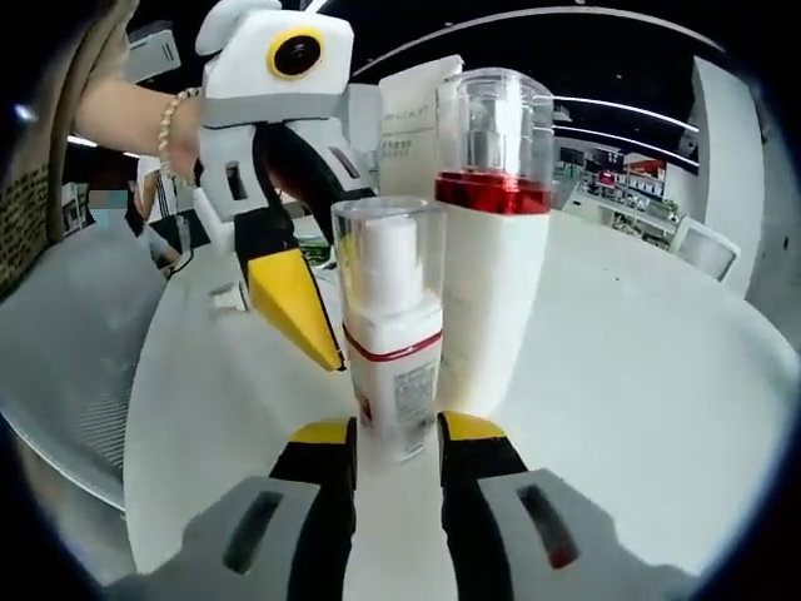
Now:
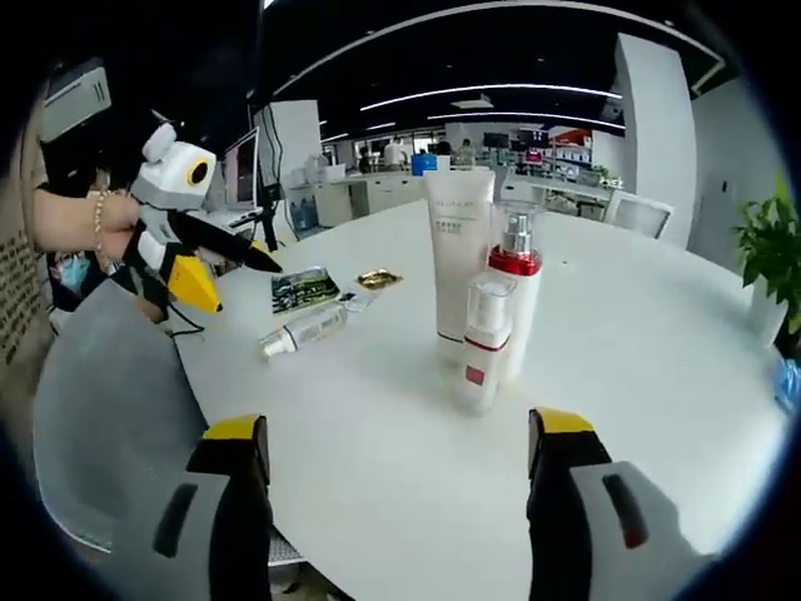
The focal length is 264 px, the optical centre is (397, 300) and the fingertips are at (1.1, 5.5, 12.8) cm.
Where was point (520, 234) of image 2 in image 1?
[487, 131]
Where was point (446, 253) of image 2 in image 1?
[391, 189]
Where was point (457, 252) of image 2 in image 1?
[405, 186]
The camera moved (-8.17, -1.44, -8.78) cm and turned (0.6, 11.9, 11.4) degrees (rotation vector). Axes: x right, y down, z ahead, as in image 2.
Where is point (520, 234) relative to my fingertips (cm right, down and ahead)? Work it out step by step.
Same point in image 1: (487, 131)
Lens distortion: significant, but it mostly cancels in the depth
Without the rotation = (487, 131) rotated by (-0.6, -11.9, -11.4) degrees = (396, 132)
Parallax in x = 396 - 520 = -124 px
Pixels from centre = 396 - 397 = -1 px
Depth = (focal length * move right - pixels from centre * move ahead) / parallax = (264 * (-8.17) - (-1) * (-8.78)) / (-124) = (-2156.88 - 8.78) / (-124) = -2165.66 / (-124) = 17.5 cm
Right of the camera ~ 9.0 cm
Down from the camera ~ -4.8 cm
Offset = (right, down, depth) - fingertips = (9.0, -4.8, 17.5) - (1.1, 5.5, 12.8) = (7.9, -10.3, 4.7) cm
Is that point where the fingertips would close? no
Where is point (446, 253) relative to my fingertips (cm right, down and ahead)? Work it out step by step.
Same point in image 1: (391, 189)
Lens distortion: small
Without the rotation = (391, 189) rotated by (-0.6, -11.9, -11.4) degrees = (313, 197)
Parallax in x = 313 - 446 = -133 px
Pixels from centre = 313 - 397 = -84 px
Depth = (focal length * move right - pixels from centre * move ahead) / parallax = (264 * (-8.17) - (-84) * (-8.78)) / (-133) = (-2156.88 - 737.52) / (-133) = -2894.4 / (-133) = 21.8 cm
Right of the camera = (x - centre x) * depth / focal length = (446 - 397) * 21.8 / 264 = 4.0 cm
Down from the camera = (y - centre y) * depth / focal length = (253 - 300) * 21.8 / 264 = -3.9 cm
Offset = (right, down, depth) - fingertips = (4.0, -3.9, 21.8) - (1.1, 5.5, 12.8) = (2.9, -9.4, 9.0) cm
Is that point where the fingertips would close? no
